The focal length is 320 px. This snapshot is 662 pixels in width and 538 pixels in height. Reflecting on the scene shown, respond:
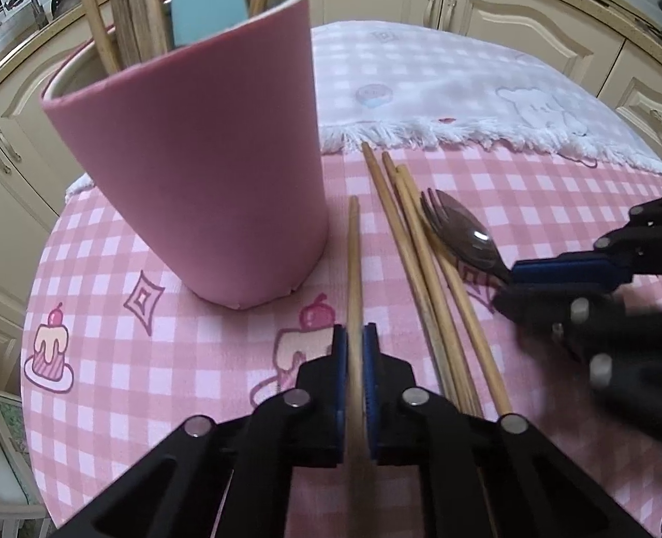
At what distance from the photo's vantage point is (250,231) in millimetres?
96

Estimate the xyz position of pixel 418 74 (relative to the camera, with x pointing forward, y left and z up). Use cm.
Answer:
(21.3, -6.8, 15.4)

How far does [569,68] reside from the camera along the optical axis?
437 millimetres

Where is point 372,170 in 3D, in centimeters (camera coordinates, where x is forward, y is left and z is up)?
(16.8, -2.3, 5.4)

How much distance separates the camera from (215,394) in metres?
0.120

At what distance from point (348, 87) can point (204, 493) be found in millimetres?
239

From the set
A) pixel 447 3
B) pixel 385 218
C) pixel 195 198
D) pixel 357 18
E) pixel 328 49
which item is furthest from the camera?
pixel 357 18

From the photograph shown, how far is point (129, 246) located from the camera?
154 millimetres

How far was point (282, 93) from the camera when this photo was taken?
0.219ft

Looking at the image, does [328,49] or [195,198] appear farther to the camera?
[328,49]

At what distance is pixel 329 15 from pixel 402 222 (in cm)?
85.5

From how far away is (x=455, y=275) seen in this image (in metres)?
0.137

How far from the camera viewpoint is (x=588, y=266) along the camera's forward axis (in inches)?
3.72

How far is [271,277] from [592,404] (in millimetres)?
162

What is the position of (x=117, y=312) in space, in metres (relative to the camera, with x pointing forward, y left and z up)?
(0.137, 0.110, -0.023)

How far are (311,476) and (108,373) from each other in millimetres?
107

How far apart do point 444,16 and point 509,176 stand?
643 mm

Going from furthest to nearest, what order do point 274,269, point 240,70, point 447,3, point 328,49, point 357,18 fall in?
point 357,18 > point 447,3 > point 328,49 > point 274,269 > point 240,70

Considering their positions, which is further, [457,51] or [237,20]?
[457,51]

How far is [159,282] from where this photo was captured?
0.144 meters

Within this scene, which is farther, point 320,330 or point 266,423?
point 320,330

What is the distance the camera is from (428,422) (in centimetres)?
6.8

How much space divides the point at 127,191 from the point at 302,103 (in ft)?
0.171
